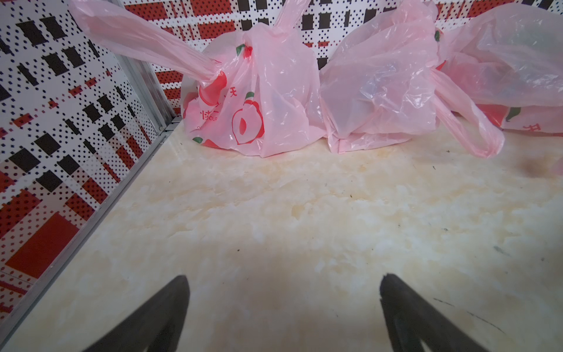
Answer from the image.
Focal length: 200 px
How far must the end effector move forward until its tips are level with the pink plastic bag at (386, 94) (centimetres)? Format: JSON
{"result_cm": 18.3}

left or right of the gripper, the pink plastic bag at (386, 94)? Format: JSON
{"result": "right"}

